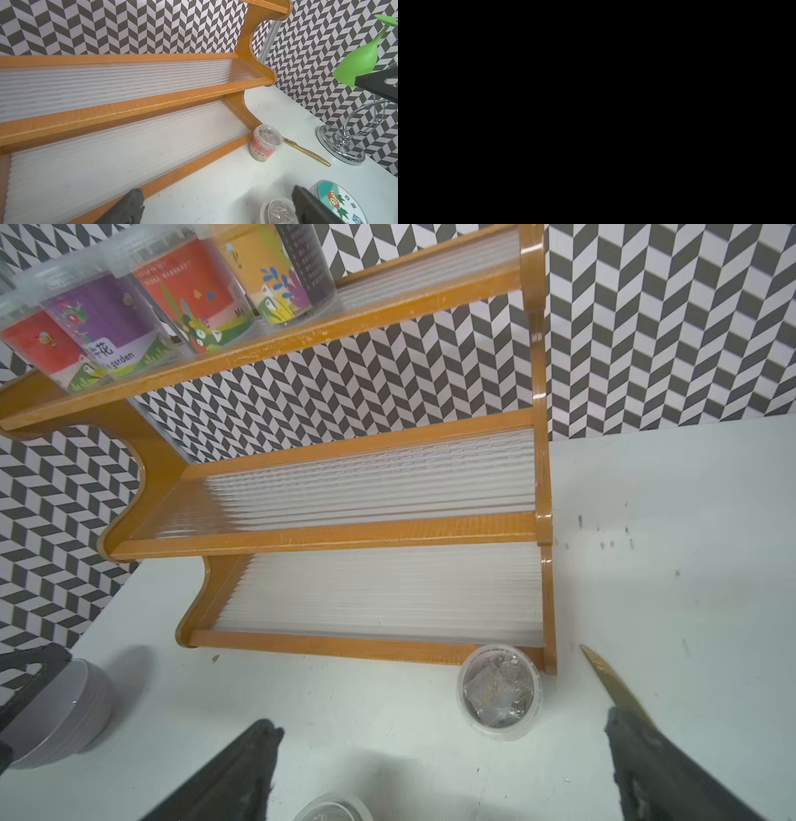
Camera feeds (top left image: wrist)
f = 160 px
Measured along the approach axis, the fingertips are short of the red-labelled seed container at column 265, row 142 by 21.2 centimeters.
With respect to the gripper tips, the lateral displacement of the red-labelled seed container at column 265, row 142 is 13.2 centimeters right.
